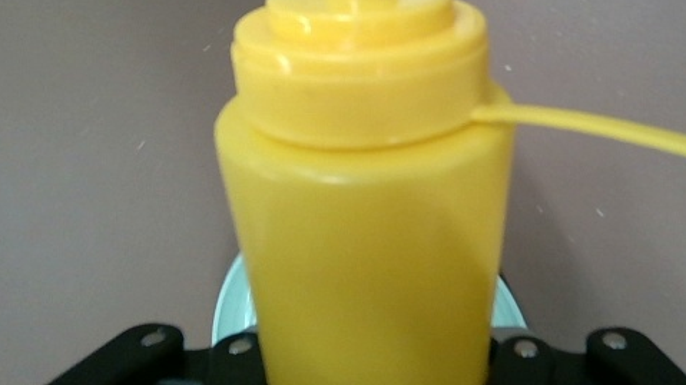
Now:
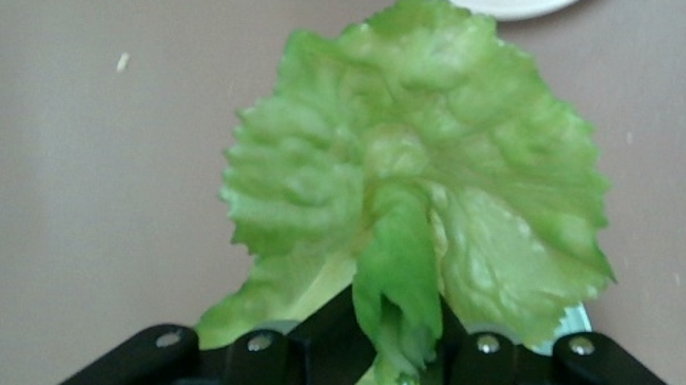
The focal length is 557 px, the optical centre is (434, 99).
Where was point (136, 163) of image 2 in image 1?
[12, 238]
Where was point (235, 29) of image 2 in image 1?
[74, 65]
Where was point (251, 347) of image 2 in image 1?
on the gripper
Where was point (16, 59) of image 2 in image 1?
out of view
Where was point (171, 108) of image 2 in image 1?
[32, 168]
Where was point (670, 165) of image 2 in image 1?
[560, 86]
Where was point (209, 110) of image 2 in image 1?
[71, 160]
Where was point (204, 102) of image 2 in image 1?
[63, 153]
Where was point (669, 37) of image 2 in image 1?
out of view
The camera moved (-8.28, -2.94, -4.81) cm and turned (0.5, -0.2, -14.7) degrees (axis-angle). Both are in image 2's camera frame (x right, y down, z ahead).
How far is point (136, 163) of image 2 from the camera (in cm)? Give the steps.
In image 1: (12, 238)
Lens distortion: small
Corrected for the turn = (12, 238) rotated by (-0.5, 0.2, 14.7) degrees = (-8, 131)
Shift in x = -8 - 136 = -144 px
Pixels from centre = -8 - 434 = -442 px
Depth = (focal length * move right - pixels from centre * move ahead) / shift = (557 * (-8.28) - (-442) * (-4.81)) / (-144) = (-4611.96 - 2126.02) / (-144) = -6737.98 / (-144) = 46.8 cm
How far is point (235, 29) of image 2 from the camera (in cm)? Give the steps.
In image 1: (74, 65)
Lens distortion: small
Corrected for the turn = (74, 65) rotated by (-0.5, 0.2, 14.7) degrees = (97, -20)
Shift in x = 97 - 235 = -138 px
Pixels from centre = 97 - 434 = -337 px
Depth = (focal length * move right - pixels from centre * move ahead) / shift = (557 * (-8.28) - (-337) * (-4.81)) / (-138) = (-4611.96 - 1620.97) / (-138) = -6232.93 / (-138) = 45.2 cm
